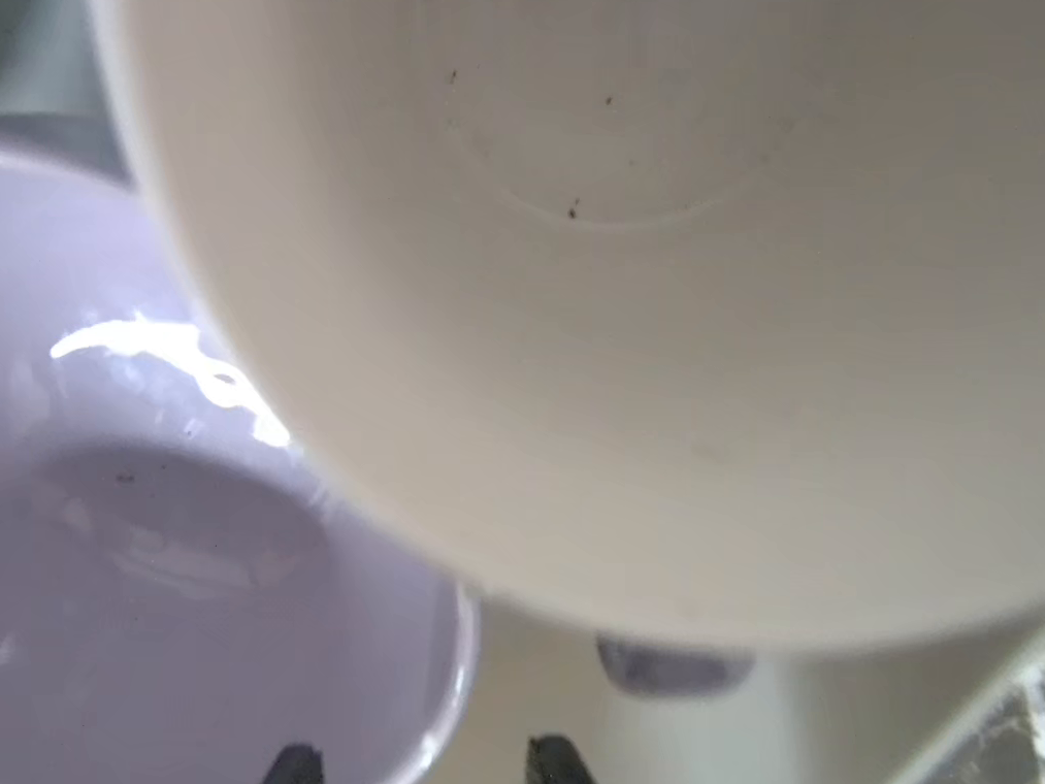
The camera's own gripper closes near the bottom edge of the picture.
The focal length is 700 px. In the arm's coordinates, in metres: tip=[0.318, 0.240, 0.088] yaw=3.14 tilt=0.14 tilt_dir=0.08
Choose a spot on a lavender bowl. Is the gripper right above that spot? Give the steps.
Lavender bowl: pixel (18, 525)
Where the gripper would land: (427, 719)
Gap right in the picture ≈ -0.083 m
Gap up in the picture ≈ 0.004 m
Picture right, in the arm's axes = (cos(yaw), sin(yaw)) = (cos(3.14), sin(3.14)) = (-1.000, 0.002)
Picture up, in the arm's axes = (-sin(yaw), cos(yaw)) = (-0.002, -1.000)
Move = gap right · picture right + gap up · picture up = -0.083 · (-1.000, 0.002) + 0.004 · (-0.002, -1.000) = (0.083, -0.004) m
Target = tip + move = (0.318, 0.240) + (0.083, -0.004) = (0.401, 0.236) m
Length of the move = √(0.083² + (-0.004)²) = 0.083 m
Lined up (within 0.02 m)? 0.083 ≥ 0.02, so no
